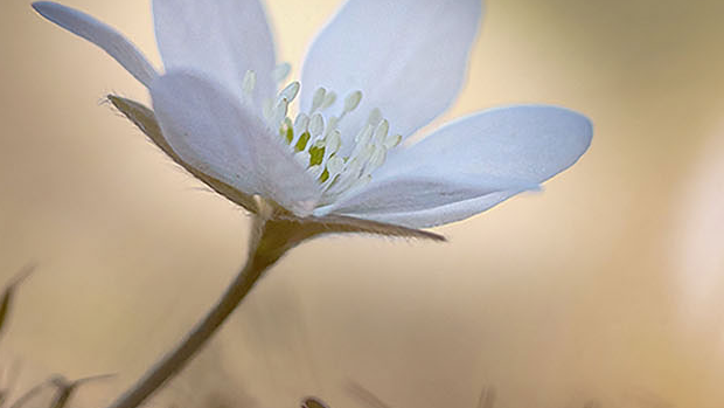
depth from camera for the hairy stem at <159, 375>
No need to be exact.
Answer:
Roughly 0.05 meters.
